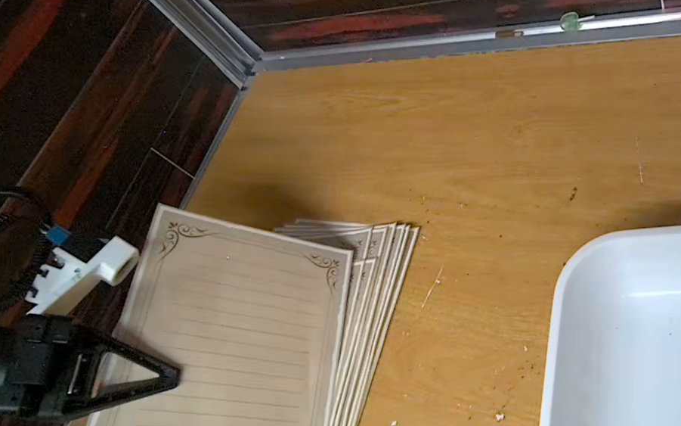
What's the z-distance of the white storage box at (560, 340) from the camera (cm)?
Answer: approximately 33.6 centimeters
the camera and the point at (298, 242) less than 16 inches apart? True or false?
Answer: false
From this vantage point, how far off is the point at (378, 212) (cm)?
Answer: approximately 58.8 centimeters
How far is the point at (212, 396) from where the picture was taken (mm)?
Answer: approximately 477 millimeters
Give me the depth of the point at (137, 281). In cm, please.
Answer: approximately 48.6 centimeters
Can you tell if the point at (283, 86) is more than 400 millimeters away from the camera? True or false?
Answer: true
